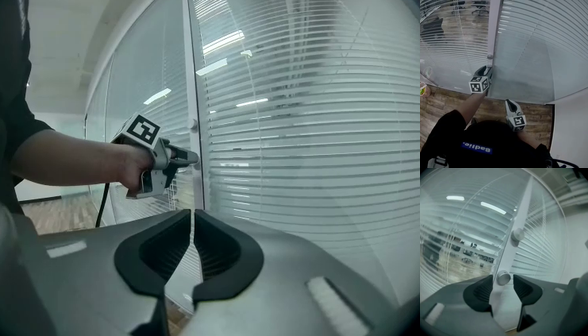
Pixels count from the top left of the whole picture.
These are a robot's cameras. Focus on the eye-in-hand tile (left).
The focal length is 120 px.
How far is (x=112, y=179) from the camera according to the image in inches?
6.38

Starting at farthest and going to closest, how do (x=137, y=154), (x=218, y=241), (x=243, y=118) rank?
(x=243, y=118)
(x=137, y=154)
(x=218, y=241)

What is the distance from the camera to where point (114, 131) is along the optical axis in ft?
1.84

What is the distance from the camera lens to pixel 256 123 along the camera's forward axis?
0.764ft

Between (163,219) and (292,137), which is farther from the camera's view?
(292,137)

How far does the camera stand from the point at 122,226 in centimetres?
6.3

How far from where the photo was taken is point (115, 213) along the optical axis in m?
0.68

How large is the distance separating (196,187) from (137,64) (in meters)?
0.67

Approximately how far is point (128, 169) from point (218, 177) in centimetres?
19.6

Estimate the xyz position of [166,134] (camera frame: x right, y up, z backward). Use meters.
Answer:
(-0.142, 0.108, -0.364)

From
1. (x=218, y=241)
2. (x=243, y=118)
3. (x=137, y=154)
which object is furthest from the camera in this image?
(x=243, y=118)

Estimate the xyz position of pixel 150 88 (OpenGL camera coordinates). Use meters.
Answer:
(-0.233, 0.314, -0.379)

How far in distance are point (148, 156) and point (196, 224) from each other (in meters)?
0.14

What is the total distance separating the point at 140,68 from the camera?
0.40m

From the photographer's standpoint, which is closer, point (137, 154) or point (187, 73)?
point (137, 154)

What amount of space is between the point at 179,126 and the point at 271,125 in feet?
0.80

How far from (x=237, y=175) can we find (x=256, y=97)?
17.4cm

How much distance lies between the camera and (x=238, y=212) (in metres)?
0.28

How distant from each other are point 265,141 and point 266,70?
156mm

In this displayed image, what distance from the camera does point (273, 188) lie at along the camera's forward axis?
23.5 centimetres

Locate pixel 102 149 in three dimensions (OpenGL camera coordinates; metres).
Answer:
(-0.164, 0.024, -0.141)

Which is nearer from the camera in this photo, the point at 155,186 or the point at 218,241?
the point at 218,241

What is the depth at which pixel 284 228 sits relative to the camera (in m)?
0.23
